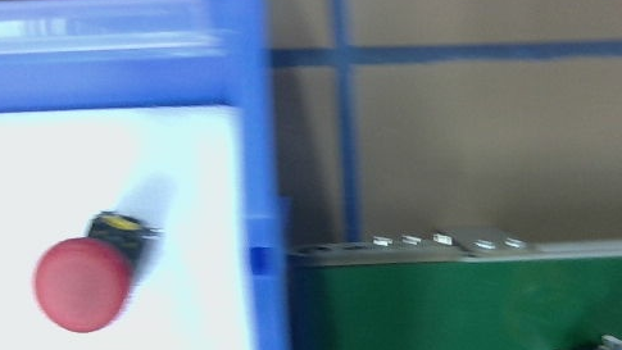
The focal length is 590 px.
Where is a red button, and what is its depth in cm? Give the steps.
Position in the image: (82, 273)
Edges: (61, 326), (100, 241)
Span in pixels = √((100 - 61)² + (326 - 241)²) = 94 px
Actual span ≈ 3.7 cm
Distance from the camera = focal length × actual span / span in pixels = 590 × 3.7 / 94 = 23.2 cm
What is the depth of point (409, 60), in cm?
33.2
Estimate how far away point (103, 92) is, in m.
0.289
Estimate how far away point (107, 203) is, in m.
0.304
